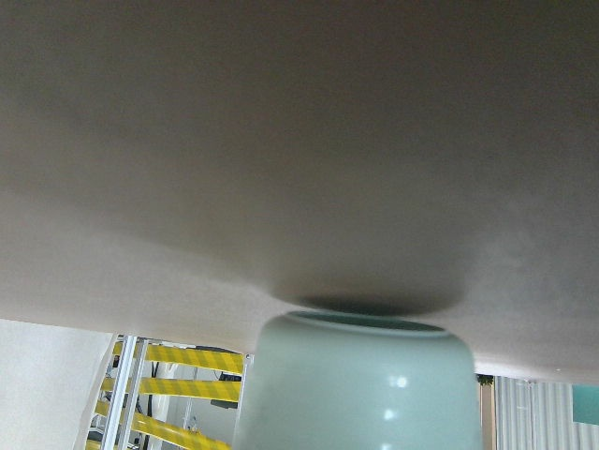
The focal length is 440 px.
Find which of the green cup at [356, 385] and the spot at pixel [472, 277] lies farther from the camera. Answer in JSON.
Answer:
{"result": "green cup at [356, 385]"}
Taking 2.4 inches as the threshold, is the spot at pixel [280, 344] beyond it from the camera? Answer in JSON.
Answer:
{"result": true}
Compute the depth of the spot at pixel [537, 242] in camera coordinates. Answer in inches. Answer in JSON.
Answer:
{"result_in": 2.2}
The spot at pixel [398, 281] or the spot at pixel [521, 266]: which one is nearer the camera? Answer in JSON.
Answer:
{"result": "spot at pixel [521, 266]"}
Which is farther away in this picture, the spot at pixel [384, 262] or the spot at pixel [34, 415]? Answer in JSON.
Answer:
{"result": "spot at pixel [34, 415]"}
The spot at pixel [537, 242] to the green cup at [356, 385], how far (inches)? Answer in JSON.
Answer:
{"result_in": 2.3}
